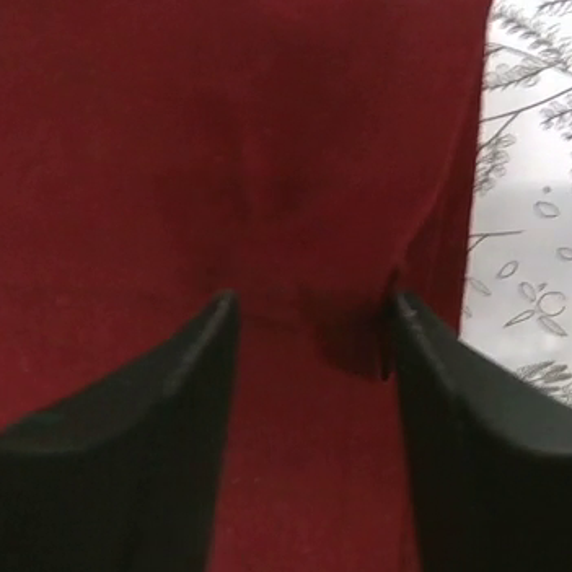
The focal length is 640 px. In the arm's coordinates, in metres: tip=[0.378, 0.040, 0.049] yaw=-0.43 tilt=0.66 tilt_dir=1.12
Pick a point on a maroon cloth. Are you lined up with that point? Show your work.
Maroon cloth: pixel (88, 113)
Where the gripper would land if lowered straight down: (313, 273)
Offset right in the picture ≈ -0.060 m
Offset up in the picture ≈ 0.043 m
Picture right, in the arm's axes = (cos(yaw), sin(yaw)) = (cos(-0.43), sin(-0.43)) = (0.909, -0.417)
Picture up, in the arm's axes = (-sin(yaw), cos(yaw)) = (0.417, 0.909)
Move = offset right × picture right + offset up × picture up = -0.060 × (0.909, -0.417) + 0.043 × (0.417, 0.909) = (-0.037, 0.064) m
Goal = tip + move = (0.378, 0.040) + (-0.037, 0.064) = (0.341, 0.104) m
Length of the move = √((-0.037)² + 0.064²) = 0.074 m
Lined up (within 0.02 m)? 0.074 ≥ 0.02, so no
